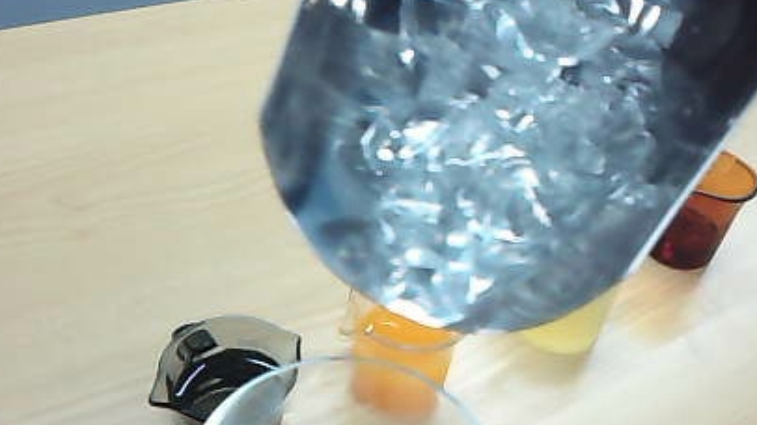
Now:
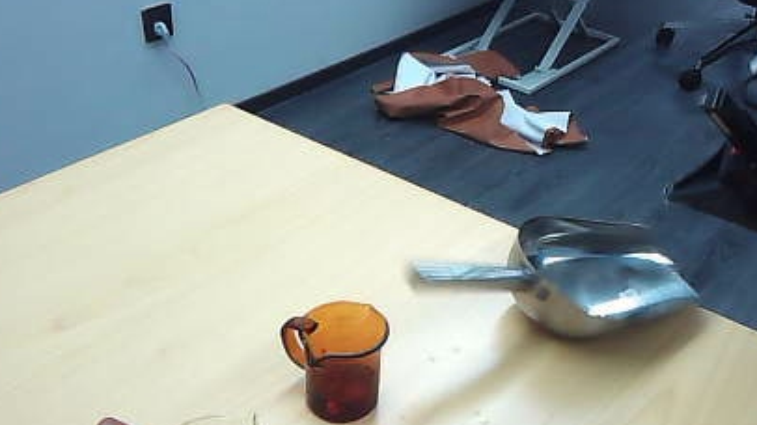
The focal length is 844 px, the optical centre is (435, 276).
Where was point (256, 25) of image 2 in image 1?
out of view
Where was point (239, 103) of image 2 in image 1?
out of view
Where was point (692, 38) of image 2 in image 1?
out of view
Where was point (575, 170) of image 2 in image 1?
out of view
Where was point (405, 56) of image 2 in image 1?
out of view
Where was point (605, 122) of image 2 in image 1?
out of view
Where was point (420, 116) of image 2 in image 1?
hidden
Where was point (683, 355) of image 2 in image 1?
out of view
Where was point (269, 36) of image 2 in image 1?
out of view
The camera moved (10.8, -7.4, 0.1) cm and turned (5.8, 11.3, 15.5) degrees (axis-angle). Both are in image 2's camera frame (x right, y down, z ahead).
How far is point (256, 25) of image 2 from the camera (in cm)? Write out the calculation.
In image 1: out of view, so can't triangulate
Estimated depth ≈ 252.6 cm
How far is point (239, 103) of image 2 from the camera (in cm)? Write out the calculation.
In image 1: out of view, so can't triangulate
Estimated depth ≈ 259.3 cm
